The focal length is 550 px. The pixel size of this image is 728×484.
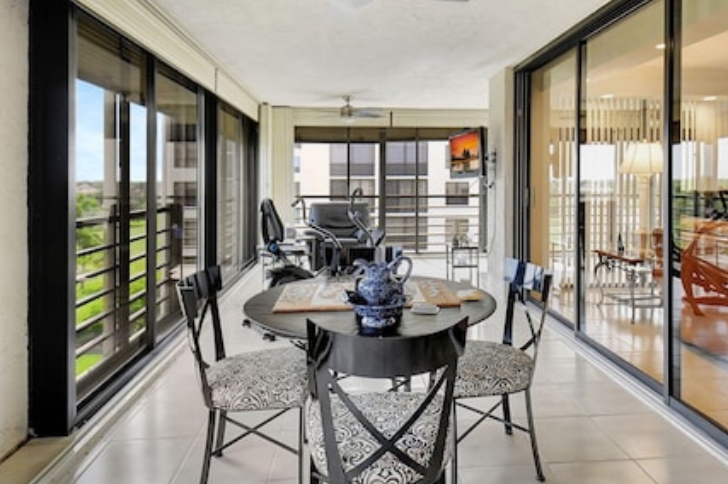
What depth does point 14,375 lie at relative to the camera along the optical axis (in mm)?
2578

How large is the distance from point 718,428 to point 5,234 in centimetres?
336

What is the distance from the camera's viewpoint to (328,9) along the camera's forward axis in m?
3.66

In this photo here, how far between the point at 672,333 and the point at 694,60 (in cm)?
147

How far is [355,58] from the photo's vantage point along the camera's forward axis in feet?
16.9

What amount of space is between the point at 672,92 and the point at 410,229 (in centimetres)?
662

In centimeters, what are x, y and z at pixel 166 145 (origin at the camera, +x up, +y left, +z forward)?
(77, 155, 437)

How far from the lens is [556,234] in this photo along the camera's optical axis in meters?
4.75

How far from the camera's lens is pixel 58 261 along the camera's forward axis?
8.70ft

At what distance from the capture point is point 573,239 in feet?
14.3

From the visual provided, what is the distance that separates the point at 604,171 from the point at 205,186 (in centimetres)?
385

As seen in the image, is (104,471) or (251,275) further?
(251,275)

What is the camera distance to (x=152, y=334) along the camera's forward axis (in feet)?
13.1

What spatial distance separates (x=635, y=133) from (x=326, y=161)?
20.3 feet

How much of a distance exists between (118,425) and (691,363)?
307 cm

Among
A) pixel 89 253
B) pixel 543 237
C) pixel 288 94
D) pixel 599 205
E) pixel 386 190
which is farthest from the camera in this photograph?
pixel 386 190

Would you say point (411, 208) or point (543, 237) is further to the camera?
point (411, 208)

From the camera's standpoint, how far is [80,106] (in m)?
2.94

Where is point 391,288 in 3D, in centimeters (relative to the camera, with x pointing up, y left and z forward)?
(-17, -11, 209)

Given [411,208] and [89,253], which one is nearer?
[89,253]

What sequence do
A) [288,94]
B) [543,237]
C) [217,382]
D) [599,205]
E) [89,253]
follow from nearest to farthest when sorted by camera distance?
1. [217,382]
2. [89,253]
3. [599,205]
4. [543,237]
5. [288,94]

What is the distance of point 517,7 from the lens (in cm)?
357

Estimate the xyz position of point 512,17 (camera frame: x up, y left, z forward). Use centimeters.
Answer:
(162, -107, 381)
